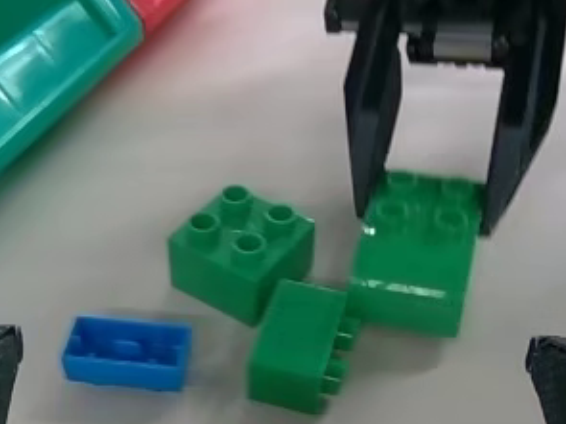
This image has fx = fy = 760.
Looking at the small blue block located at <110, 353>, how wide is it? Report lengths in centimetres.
Best guess: 1.7 cm.
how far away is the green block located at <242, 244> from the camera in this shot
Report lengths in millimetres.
221 mm, roughly.
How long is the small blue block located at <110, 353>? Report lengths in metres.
It's 0.034 m long.
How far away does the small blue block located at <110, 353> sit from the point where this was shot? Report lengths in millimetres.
Close to 207 mm.
